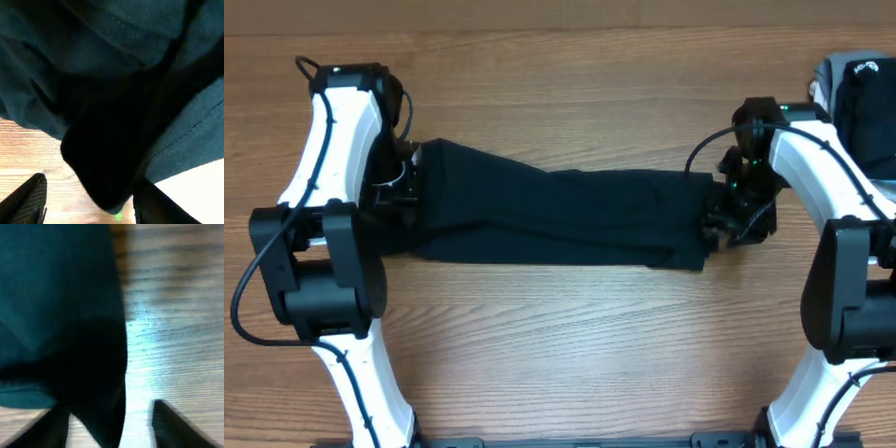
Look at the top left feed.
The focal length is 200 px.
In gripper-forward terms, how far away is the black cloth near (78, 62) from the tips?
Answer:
Roughly 43mm
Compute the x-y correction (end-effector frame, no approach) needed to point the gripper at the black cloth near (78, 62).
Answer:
Left by 7mm and up by 47mm
